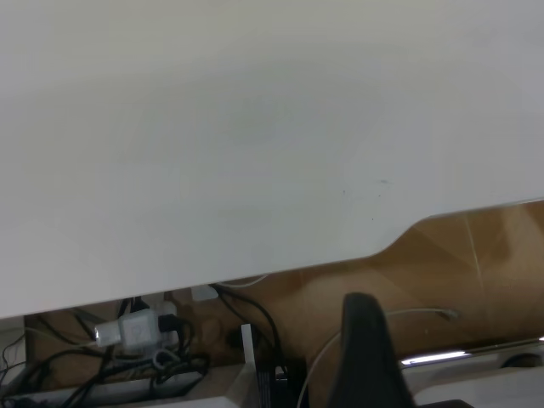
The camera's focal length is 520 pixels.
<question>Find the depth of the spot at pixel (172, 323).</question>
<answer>1.099 metres</answer>
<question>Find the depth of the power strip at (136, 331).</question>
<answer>1.035 metres</answer>
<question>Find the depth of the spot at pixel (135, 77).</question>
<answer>0.456 metres</answer>
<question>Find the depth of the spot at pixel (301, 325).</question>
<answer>1.158 metres</answer>
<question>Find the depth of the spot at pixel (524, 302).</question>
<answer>1.186 metres</answer>
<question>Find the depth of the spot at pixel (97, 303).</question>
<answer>0.428 metres</answer>
